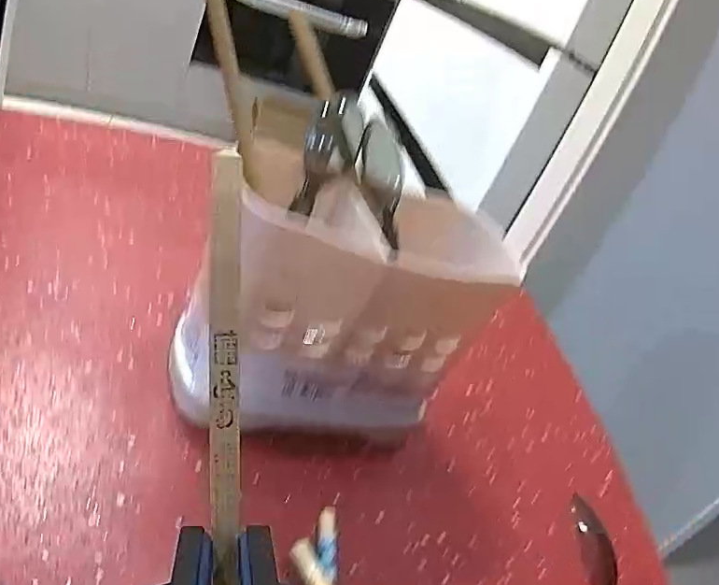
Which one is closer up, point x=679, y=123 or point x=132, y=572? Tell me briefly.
Going with point x=132, y=572.
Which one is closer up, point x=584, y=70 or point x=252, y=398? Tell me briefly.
Going with point x=252, y=398.
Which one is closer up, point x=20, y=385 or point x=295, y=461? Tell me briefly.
Going with point x=20, y=385.
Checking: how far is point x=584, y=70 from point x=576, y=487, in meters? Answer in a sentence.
It comes to 0.52 m.
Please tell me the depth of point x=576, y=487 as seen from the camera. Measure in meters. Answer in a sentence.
The camera is 0.40 m from point x=576, y=487.
